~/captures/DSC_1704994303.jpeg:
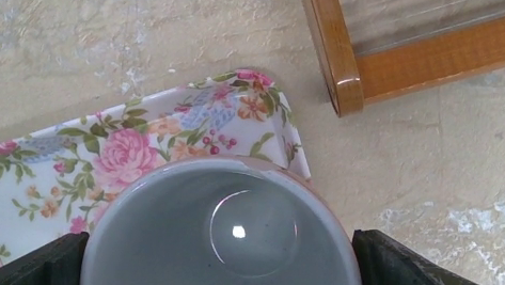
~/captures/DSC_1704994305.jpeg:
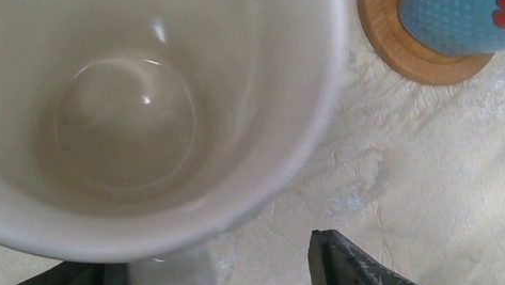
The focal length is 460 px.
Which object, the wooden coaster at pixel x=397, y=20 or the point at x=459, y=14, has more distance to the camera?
The wooden coaster at pixel x=397, y=20

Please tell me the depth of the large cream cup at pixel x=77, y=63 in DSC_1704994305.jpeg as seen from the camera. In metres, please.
0.189 m

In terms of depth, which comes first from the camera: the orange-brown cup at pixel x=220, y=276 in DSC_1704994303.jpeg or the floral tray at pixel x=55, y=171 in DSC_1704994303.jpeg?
The orange-brown cup

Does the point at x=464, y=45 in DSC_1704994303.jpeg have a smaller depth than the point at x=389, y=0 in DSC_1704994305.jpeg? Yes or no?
Yes

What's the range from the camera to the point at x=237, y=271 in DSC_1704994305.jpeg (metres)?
0.218 m

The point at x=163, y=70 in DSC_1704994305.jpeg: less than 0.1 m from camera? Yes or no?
No

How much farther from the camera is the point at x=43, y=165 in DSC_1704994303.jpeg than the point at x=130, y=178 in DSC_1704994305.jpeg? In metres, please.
0.038 m

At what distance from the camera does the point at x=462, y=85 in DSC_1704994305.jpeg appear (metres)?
0.263 m

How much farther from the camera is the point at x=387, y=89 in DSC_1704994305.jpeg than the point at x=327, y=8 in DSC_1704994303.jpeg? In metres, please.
0.066 m

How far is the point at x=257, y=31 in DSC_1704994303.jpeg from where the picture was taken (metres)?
0.230 m

